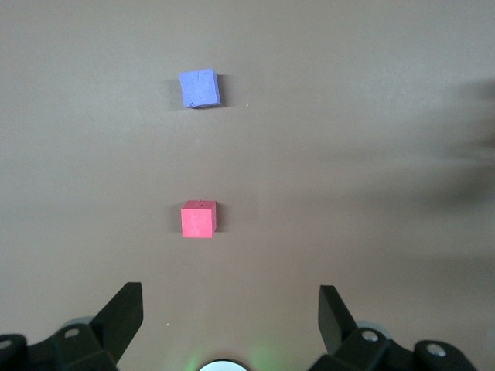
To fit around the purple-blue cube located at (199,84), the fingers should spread 0.063m.
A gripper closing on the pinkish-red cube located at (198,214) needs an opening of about 0.064m.
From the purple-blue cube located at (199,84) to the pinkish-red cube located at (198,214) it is 0.239m.
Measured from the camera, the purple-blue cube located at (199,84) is 0.529m away.
